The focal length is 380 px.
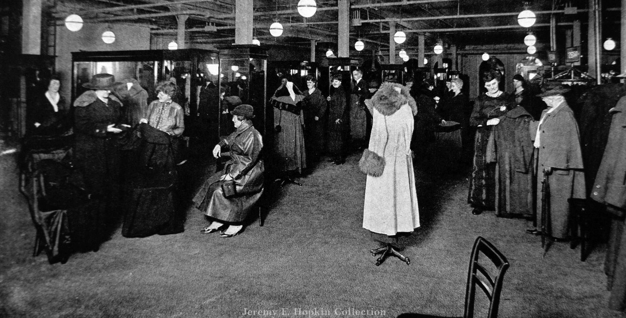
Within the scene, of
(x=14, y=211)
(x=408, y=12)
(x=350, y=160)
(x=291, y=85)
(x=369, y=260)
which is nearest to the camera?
(x=14, y=211)

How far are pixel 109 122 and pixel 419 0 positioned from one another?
400 inches

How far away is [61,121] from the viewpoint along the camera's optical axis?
8.48 feet

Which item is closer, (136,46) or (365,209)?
(136,46)

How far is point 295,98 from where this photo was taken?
22.2 feet

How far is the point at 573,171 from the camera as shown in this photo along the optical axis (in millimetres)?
4082

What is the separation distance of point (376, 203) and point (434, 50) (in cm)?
1308

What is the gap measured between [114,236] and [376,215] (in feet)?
9.08

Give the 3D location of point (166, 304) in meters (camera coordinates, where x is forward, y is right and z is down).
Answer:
(2.95, -1.13, 1.13)

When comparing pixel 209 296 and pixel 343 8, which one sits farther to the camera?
pixel 343 8

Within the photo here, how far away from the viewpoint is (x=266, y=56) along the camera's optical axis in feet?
18.3

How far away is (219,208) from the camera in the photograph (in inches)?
175

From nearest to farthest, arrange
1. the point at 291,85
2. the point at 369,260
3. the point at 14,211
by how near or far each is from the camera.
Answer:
the point at 14,211
the point at 369,260
the point at 291,85

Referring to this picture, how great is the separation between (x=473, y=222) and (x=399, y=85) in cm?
234

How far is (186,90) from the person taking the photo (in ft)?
16.9

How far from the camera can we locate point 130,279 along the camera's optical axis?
3.33 m

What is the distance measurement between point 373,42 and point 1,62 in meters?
19.3

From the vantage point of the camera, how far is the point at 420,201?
583cm

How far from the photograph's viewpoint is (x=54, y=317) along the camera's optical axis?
103 inches

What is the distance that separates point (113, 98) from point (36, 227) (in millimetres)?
1074

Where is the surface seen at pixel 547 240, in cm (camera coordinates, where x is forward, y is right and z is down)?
(436, 268, 93)

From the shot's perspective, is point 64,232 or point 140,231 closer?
point 64,232

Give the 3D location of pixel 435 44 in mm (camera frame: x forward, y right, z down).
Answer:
(16844, 5428, -5045)
